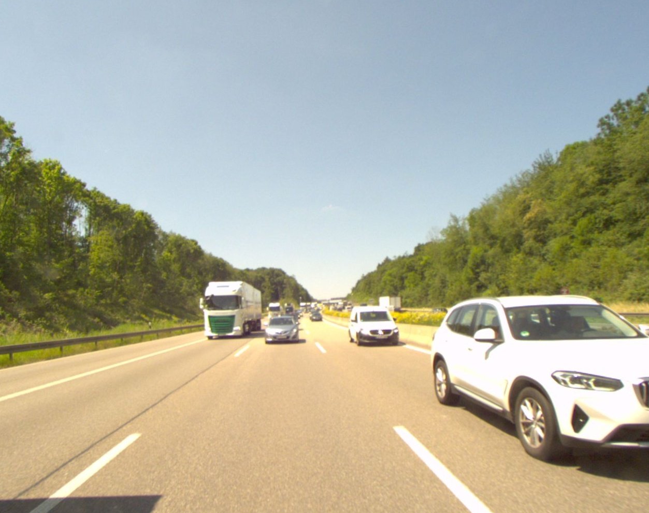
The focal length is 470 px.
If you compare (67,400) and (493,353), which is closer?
(493,353)

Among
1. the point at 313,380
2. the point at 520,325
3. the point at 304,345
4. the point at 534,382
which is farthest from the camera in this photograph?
the point at 304,345

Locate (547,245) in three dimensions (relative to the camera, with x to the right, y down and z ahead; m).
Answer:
(33.39, -1.11, 75.90)

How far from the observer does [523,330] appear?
7.74 metres

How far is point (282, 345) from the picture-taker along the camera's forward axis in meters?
23.7

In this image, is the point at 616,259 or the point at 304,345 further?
the point at 616,259

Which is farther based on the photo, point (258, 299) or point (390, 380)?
point (258, 299)

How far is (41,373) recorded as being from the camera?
46.2 ft

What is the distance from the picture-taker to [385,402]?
851cm

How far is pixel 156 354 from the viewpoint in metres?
20.4

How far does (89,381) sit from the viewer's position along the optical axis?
12.1 metres

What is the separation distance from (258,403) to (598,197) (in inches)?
2937

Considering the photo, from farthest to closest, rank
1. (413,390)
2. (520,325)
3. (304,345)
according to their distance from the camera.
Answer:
(304,345), (413,390), (520,325)

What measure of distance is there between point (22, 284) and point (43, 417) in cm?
5325

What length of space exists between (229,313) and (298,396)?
22.1m

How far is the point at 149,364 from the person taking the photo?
1584 centimetres

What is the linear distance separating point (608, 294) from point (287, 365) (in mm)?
52052

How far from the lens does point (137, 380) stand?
11885 millimetres

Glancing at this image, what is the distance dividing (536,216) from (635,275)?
32.3 meters

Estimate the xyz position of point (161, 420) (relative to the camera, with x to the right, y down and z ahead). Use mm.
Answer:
(-2658, 2655, 7149)

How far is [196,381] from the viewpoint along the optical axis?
11537 mm

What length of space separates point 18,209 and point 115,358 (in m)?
54.2

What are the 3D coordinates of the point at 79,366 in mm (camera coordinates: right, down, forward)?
(-8961, 3969, 16024)
